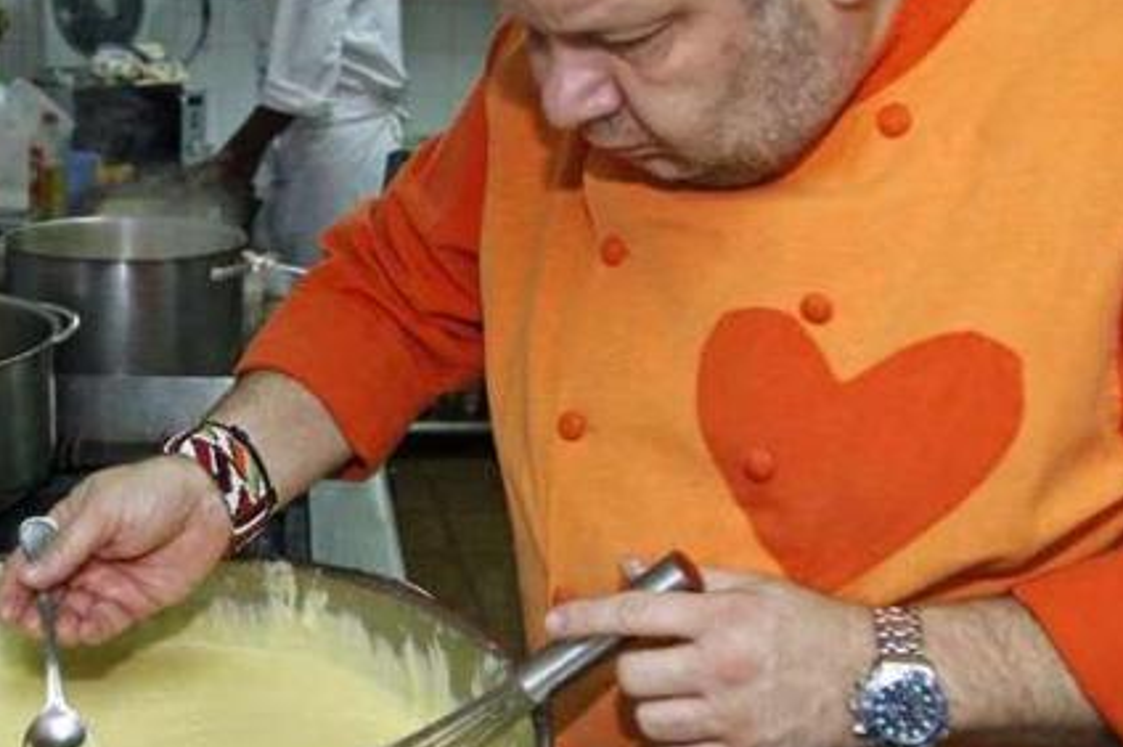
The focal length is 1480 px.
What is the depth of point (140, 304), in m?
1.891
